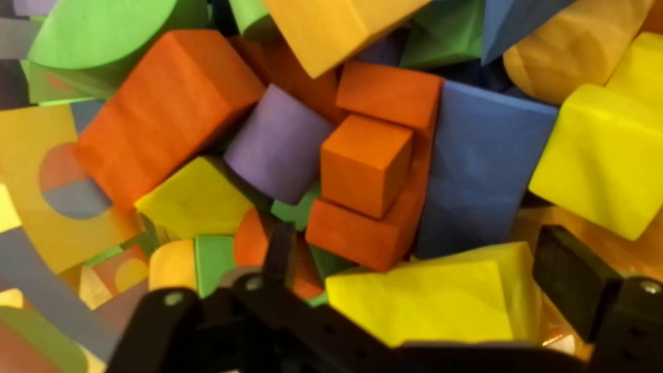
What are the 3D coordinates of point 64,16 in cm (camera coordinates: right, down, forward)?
(-10.3, -6.6, 17.2)

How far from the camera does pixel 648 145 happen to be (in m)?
0.129

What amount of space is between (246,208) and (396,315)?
3.28 inches

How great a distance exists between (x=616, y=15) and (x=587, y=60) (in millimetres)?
18

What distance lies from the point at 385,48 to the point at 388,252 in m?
0.079

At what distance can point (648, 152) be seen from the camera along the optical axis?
12.9 centimetres

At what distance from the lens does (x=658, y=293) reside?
109mm

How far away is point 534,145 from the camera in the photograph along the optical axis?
0.481ft

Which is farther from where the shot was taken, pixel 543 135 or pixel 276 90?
pixel 276 90

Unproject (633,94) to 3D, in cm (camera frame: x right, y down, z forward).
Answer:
(10.7, -3.3, 15.5)

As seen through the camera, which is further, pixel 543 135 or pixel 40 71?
pixel 40 71

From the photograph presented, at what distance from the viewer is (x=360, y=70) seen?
162mm

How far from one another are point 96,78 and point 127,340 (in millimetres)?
129

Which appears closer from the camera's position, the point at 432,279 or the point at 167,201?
the point at 432,279

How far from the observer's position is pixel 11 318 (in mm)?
154

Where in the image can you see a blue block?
[482,173]

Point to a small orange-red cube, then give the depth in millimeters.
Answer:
[366,166], 150 millimeters

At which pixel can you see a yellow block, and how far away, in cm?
(419,298), 15.8 cm

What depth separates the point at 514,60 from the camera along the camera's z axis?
6.26 inches

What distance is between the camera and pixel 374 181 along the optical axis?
0.151m
